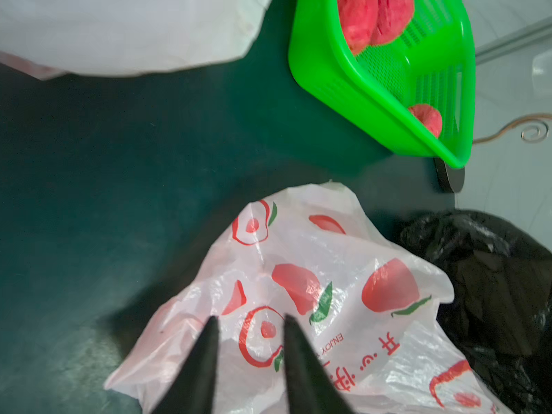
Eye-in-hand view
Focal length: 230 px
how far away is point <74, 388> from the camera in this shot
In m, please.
0.159 m

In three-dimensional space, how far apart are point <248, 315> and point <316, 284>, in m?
0.067 m

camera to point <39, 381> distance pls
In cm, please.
14.7 cm

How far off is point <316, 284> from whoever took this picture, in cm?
21.9 cm

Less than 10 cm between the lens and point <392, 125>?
Nope

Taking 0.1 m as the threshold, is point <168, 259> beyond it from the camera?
Yep

